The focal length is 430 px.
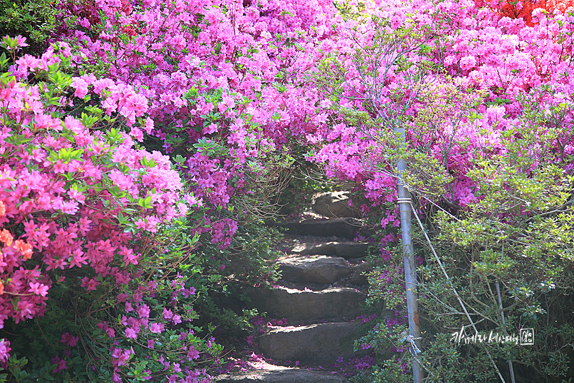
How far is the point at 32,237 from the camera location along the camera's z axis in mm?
1645

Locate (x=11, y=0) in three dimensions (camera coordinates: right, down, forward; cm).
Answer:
(-208, -144, 322)

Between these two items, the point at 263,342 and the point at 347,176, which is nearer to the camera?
the point at 347,176

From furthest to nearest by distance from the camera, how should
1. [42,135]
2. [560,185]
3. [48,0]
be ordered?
1. [48,0]
2. [560,185]
3. [42,135]

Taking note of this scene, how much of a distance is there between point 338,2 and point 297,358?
15.4ft

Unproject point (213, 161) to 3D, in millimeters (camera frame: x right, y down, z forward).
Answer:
(-548, -221, 3172)

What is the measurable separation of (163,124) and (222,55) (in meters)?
0.93

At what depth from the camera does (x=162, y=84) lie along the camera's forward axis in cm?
338

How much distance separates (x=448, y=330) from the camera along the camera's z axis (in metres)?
2.77

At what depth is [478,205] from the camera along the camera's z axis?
2469 mm

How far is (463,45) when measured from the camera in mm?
4133

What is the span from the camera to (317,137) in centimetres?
400

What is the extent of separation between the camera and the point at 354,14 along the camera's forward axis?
19.4 feet

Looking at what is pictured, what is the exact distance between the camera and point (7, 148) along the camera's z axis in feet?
5.79

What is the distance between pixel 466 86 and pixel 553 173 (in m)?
1.23

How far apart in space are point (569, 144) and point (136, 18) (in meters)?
3.47

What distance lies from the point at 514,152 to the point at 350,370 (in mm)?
2518

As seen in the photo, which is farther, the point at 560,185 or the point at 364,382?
the point at 364,382

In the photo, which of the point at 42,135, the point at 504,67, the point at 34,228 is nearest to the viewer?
the point at 34,228

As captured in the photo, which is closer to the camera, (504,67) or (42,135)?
(42,135)

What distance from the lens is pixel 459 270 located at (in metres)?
2.94

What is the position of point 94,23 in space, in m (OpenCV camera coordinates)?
(-1.62, -1.41, 3.58)

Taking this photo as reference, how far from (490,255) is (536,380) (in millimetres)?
1251
